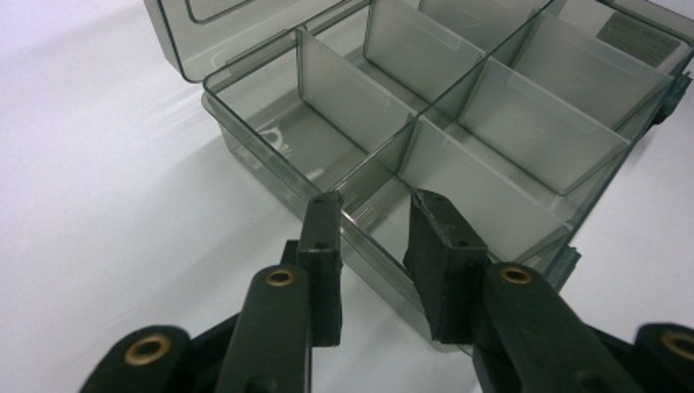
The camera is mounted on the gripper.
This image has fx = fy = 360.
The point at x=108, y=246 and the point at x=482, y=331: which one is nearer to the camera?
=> the point at x=482, y=331
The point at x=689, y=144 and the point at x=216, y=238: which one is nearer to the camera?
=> the point at x=216, y=238
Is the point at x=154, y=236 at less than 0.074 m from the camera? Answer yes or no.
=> no
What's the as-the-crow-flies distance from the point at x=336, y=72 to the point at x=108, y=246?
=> 0.115 m
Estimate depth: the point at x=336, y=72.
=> 0.147 m
